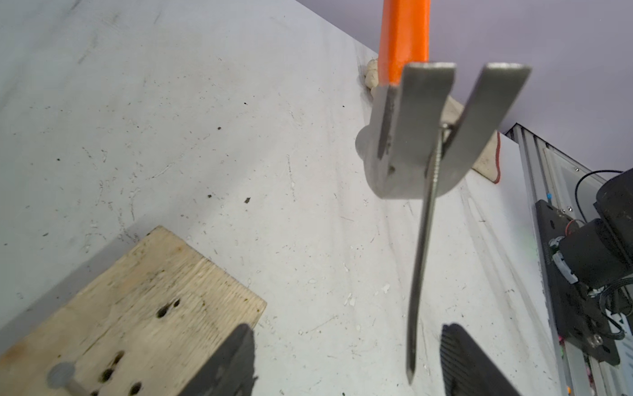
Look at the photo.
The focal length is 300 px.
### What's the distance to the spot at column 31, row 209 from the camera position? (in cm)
roughly 22.0 centimetres

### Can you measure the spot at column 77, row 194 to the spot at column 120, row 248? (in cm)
roughly 5.0 centimetres

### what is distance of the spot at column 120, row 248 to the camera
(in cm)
roughly 22.4 centimetres

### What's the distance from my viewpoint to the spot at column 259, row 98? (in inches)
roughly 13.9 inches

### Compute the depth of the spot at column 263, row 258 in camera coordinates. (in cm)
roughly 25.0 centimetres

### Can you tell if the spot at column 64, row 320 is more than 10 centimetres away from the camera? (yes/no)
yes

